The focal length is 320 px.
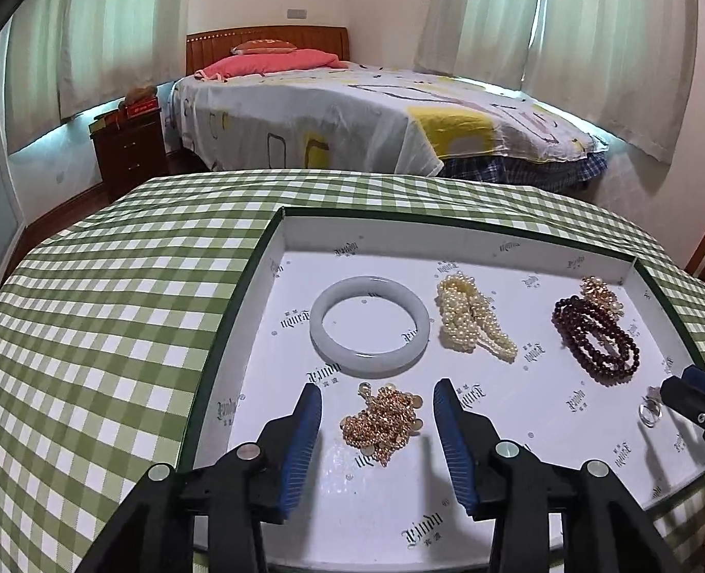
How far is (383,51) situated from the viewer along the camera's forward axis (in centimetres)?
197.4

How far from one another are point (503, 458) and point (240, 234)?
0.254m

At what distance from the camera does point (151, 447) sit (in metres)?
0.121

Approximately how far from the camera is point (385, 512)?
0.108 m

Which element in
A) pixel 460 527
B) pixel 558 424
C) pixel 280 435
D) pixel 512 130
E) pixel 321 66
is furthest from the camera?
pixel 321 66

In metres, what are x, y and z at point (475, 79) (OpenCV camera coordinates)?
(0.679, -1.232, 1.452)

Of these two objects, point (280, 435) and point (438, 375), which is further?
point (438, 375)

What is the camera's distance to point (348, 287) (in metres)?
0.200

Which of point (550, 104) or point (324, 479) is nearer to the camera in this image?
point (324, 479)

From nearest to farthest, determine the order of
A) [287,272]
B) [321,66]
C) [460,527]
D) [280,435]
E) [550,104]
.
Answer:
1. [280,435]
2. [460,527]
3. [287,272]
4. [550,104]
5. [321,66]

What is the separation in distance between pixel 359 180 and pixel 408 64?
2175mm

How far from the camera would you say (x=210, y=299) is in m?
0.201

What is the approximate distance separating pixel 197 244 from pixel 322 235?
0.372ft

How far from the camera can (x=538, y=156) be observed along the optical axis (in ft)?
2.264

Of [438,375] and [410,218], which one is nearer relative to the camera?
[438,375]

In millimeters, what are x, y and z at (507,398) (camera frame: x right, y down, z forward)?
(85, 60, 150)

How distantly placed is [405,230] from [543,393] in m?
0.147

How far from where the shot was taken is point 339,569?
0.087m

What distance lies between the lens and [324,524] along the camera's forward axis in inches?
4.04

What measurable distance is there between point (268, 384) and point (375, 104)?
0.466 metres

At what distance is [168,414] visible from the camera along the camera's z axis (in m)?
0.137

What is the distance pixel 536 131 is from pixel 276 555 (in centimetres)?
108.3

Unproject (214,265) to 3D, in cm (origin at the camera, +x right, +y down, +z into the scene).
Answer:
(-10.8, -1.8, 22.9)
